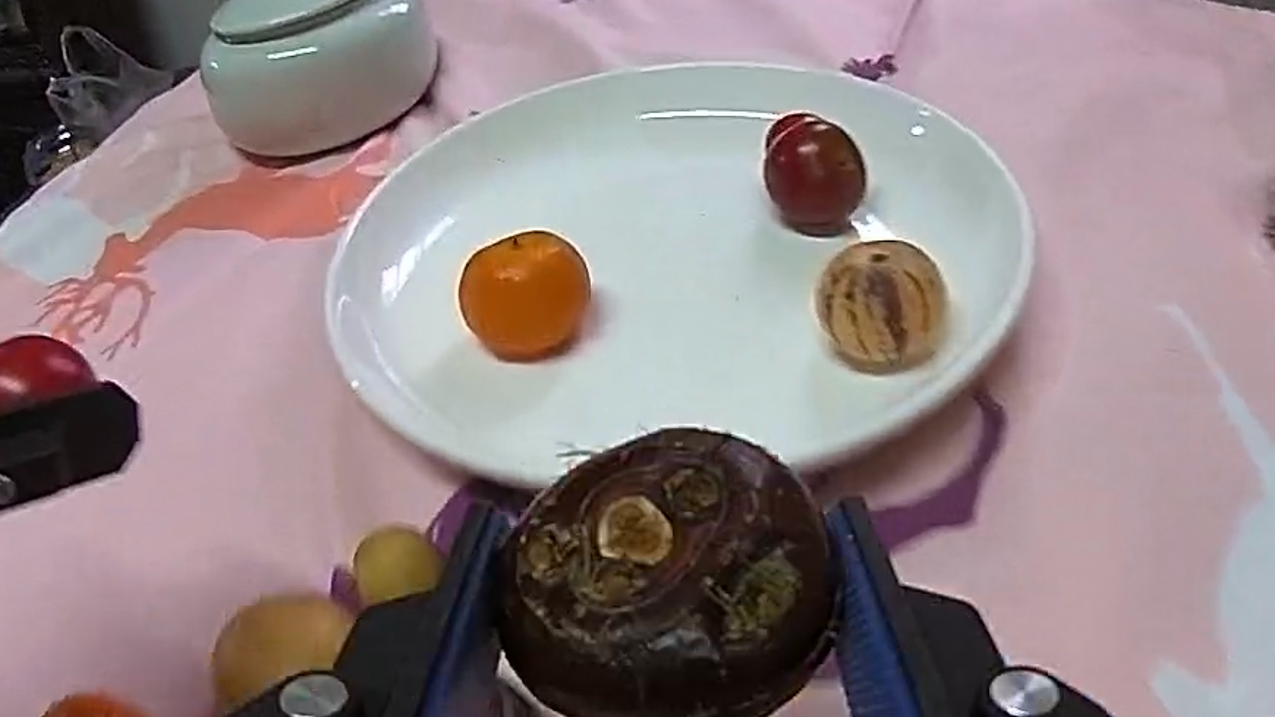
Compared with the spot now at the image centre, does the brownish round fruit @ (884,288) slip out of the picture later or earlier when the camera turns right?
a: later
b: earlier
Answer: a
Reading the scene left to right like a line of text, which comes first, the dark brown fruit @ (671,572) or the tan fruit @ (273,638)?
a: the tan fruit
b: the dark brown fruit
Answer: a
